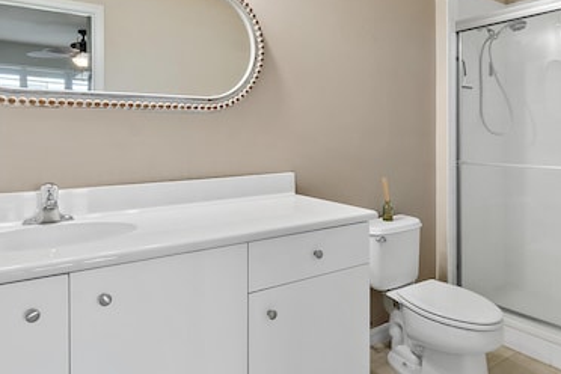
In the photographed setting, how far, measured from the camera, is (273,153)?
183 cm

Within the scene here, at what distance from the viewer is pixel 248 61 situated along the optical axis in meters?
1.70

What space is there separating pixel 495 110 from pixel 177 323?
2215 mm

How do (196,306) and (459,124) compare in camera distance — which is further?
(459,124)

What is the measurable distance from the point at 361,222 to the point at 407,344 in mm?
955

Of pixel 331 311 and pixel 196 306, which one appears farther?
pixel 331 311

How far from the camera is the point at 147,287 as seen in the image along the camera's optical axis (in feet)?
3.50

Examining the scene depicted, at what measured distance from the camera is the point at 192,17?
1.58 meters

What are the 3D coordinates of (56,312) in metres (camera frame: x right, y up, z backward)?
(-0.48, -0.27, -0.97)

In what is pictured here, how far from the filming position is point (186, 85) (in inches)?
62.4

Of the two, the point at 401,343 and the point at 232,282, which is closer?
the point at 232,282

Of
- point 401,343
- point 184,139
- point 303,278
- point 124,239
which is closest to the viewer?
point 124,239

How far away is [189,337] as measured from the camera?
114 cm

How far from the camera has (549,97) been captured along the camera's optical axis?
224 cm

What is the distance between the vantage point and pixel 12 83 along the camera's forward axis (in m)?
1.30

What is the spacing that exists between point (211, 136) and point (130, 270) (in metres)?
0.75

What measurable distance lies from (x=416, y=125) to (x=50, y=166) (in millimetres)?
1821

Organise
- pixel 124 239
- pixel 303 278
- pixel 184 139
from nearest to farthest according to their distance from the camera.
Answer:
pixel 124 239
pixel 303 278
pixel 184 139

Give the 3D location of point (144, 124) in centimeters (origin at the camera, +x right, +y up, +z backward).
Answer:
(-49, 23, -154)

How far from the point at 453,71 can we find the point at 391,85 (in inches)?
18.9

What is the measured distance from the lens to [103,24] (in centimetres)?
142

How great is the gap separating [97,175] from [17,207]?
244 millimetres

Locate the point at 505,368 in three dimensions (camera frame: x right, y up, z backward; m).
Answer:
(1.11, -0.88, -2.10)
